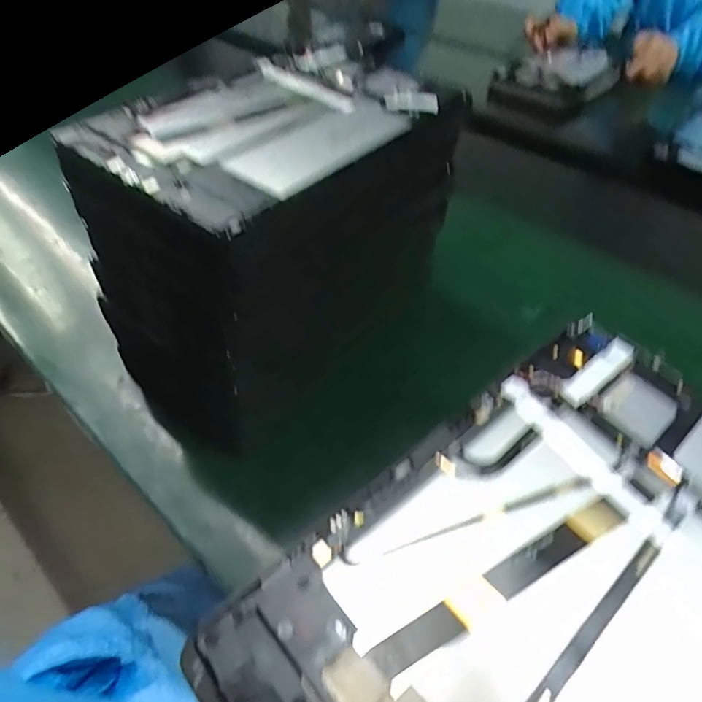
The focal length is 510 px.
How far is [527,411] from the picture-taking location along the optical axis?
234mm

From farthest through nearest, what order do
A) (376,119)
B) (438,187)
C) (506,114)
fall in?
(506,114) > (438,187) > (376,119)

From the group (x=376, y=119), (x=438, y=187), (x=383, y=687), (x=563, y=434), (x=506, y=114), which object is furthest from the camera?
(x=506, y=114)

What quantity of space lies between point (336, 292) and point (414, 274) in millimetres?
97

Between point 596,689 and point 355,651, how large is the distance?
8.0 centimetres

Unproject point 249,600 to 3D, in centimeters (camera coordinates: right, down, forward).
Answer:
(-3.4, 8.4, 17.3)

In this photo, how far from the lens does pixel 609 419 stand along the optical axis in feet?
0.77

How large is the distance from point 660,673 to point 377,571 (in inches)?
3.92

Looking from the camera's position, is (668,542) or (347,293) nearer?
(668,542)

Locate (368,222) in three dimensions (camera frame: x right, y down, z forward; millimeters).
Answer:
(12, -91, 365)

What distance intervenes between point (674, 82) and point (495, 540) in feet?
3.88

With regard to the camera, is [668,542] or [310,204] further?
[310,204]

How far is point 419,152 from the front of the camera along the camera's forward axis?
363mm

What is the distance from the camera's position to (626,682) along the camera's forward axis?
169mm

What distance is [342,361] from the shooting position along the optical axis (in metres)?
0.49

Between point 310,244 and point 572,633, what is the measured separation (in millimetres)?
242

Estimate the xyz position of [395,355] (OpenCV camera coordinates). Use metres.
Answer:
(0.047, 0.005, 0.536)

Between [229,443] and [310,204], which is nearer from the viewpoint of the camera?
[310,204]

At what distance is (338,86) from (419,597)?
33.9 centimetres

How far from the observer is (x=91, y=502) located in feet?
4.71

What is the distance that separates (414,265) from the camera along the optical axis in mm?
455

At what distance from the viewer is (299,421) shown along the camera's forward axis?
20.46 inches

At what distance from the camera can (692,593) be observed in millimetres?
188
